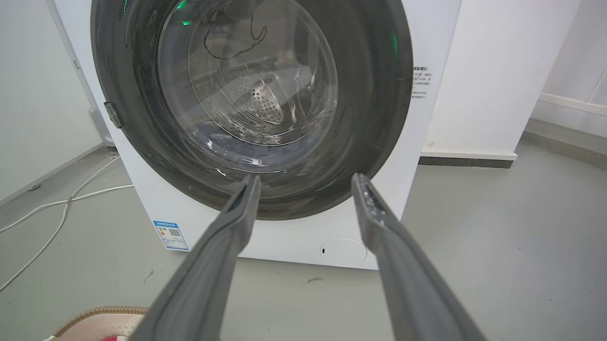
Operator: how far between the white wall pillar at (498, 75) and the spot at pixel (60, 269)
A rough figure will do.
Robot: 1572 millimeters
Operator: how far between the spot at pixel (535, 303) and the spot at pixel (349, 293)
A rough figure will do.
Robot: 469 millimeters
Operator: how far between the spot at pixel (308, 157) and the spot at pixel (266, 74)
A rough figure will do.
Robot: 164 millimeters
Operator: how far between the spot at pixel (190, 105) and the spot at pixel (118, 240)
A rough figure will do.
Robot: 624 millimeters
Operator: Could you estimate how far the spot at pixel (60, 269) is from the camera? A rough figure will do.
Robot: 658 millimeters
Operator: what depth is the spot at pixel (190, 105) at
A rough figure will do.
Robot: 432 millimeters
